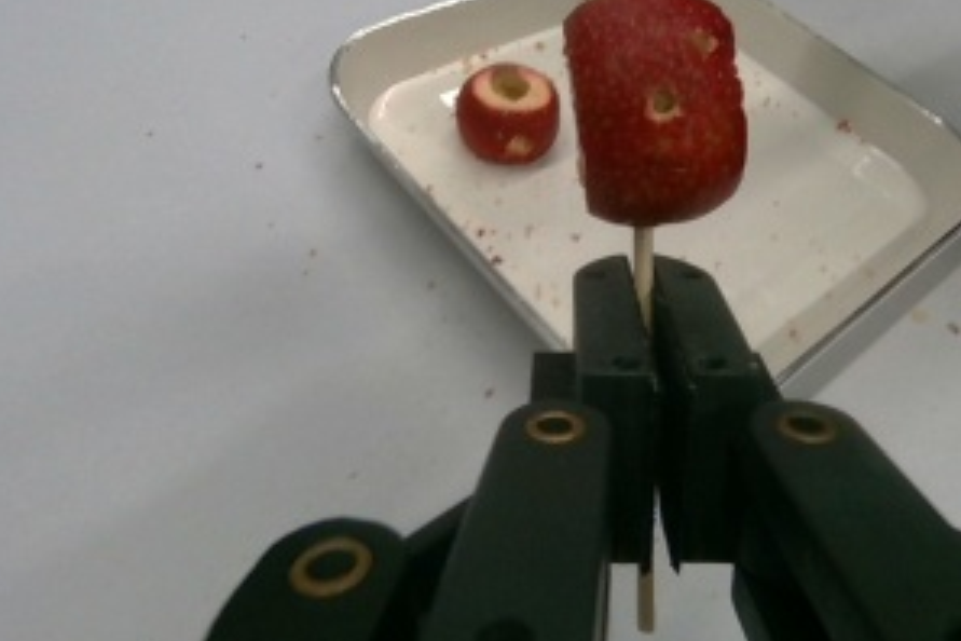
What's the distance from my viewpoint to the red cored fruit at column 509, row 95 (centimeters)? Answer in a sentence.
The distance from the camera to the red cored fruit at column 509, row 95 is 19.8 centimeters.

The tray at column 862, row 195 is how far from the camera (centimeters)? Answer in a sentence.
Measured from the camera, the tray at column 862, row 195 is 21.3 centimeters away.

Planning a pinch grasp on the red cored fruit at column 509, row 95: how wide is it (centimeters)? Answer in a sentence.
The estimated width of the red cored fruit at column 509, row 95 is 2.7 centimeters.

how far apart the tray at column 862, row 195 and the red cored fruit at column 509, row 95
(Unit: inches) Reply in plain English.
Straight-line distance, the tray at column 862, row 195 to the red cored fruit at column 509, row 95: 4.3 inches.

